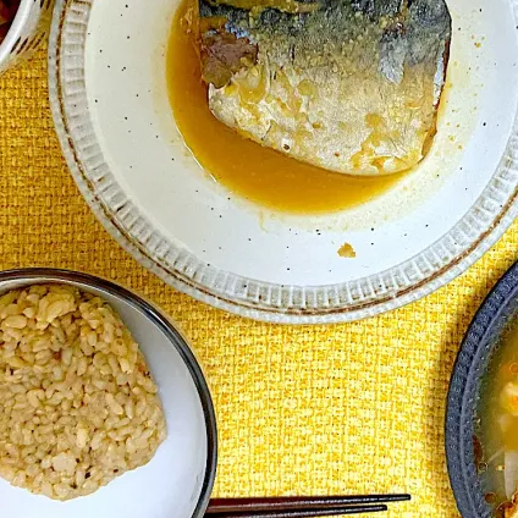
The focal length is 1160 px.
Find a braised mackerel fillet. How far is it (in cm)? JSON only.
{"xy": [326, 55], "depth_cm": 41.8}
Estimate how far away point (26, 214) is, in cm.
43.4
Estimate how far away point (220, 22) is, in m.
0.41
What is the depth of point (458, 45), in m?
0.44
